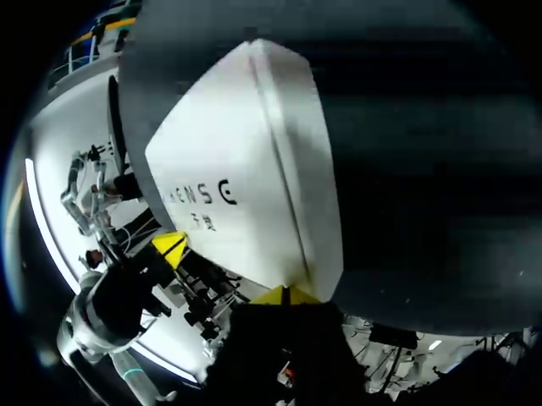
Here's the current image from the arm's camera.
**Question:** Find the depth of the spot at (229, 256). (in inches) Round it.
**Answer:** 5 in

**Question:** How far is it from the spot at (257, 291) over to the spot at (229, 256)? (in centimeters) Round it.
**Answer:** 261 cm

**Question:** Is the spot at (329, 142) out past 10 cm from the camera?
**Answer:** No

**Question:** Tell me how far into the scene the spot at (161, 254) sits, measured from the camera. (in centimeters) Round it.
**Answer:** 17 cm

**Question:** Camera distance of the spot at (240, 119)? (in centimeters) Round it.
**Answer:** 6 cm

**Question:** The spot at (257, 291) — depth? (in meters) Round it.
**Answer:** 2.48 m

